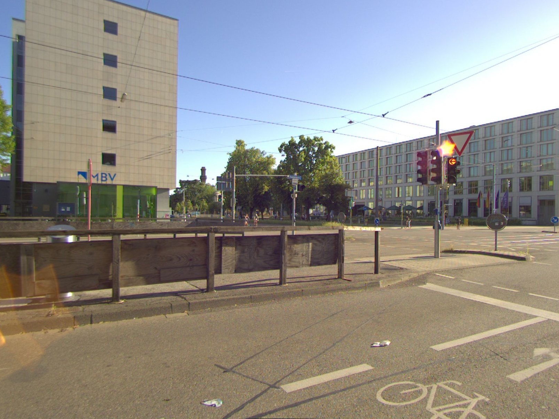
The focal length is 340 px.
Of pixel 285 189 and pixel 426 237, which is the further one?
pixel 285 189

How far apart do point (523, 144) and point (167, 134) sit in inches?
2953

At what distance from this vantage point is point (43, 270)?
4.62m

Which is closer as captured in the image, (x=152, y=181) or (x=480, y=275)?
(x=480, y=275)

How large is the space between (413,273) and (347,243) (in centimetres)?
809

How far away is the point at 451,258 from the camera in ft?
34.9

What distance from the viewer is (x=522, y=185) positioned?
245 feet

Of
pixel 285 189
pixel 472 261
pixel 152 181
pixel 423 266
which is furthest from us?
pixel 285 189

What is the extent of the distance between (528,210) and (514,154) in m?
12.4

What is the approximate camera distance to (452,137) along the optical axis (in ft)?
36.1

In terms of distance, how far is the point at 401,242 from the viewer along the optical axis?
17.1 metres

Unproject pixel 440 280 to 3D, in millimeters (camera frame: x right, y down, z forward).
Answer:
(3606, 1525, 7677)

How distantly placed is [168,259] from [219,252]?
33.8 inches

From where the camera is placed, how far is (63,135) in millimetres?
33834

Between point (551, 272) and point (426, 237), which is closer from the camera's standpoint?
point (551, 272)

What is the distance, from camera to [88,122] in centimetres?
3498

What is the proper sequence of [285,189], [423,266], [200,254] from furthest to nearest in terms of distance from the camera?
[285,189]
[423,266]
[200,254]

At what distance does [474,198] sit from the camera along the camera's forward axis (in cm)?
7763

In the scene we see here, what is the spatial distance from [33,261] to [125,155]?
35206mm

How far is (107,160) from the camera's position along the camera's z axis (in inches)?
1414

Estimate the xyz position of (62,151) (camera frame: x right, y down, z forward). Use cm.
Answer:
(-2126, -548, 3381)

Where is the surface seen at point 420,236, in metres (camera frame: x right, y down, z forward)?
(8.95, 1.65, 21.74)

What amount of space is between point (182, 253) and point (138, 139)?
3549 cm
